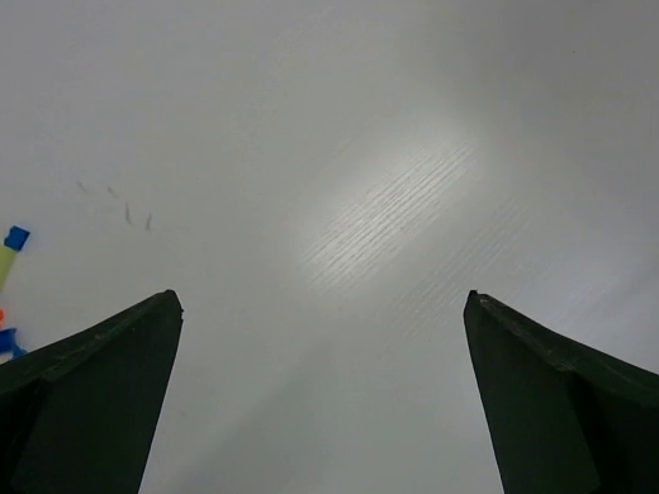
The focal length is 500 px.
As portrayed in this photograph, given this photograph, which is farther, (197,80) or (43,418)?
(197,80)

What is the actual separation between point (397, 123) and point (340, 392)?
221mm

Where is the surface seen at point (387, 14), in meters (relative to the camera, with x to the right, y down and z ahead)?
(0.050, -0.200, 0.423)

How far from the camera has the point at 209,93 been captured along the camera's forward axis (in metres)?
0.40

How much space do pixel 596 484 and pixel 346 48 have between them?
39.8cm

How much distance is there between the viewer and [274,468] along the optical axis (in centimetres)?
36.7

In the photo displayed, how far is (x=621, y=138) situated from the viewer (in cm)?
43.1

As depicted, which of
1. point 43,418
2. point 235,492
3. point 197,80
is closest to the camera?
point 43,418

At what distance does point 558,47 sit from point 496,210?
166mm

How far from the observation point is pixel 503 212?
1.347ft

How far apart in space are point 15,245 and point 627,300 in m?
0.49

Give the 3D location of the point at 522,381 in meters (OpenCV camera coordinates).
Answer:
(0.040, 0.028, 0.103)

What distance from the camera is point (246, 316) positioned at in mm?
379

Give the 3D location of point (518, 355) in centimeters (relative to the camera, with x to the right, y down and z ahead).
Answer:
(4.0, 2.3, 10.4)

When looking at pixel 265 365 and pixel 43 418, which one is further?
pixel 265 365

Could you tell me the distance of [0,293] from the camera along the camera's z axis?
0.36 m

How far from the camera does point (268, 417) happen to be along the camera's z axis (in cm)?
37.1

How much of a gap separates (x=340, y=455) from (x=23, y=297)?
0.26 meters

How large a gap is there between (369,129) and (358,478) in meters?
0.27

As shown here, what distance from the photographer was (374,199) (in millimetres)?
401

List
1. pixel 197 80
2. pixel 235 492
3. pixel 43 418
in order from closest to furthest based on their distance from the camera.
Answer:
pixel 43 418 < pixel 235 492 < pixel 197 80

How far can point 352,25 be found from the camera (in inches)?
16.47

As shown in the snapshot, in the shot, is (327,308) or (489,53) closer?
(327,308)
